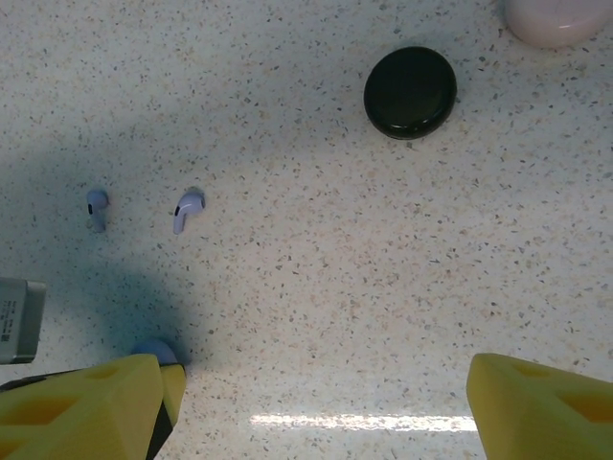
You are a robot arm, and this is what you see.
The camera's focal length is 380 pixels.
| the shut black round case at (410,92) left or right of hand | Right. |
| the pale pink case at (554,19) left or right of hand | Right. |
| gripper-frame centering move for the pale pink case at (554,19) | Right: 114 mm, up: 85 mm. |
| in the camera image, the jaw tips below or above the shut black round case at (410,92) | Below. |
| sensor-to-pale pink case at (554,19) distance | 175 mm. |
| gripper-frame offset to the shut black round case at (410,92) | Right: 52 mm, up: 52 mm, forward: 143 mm. |
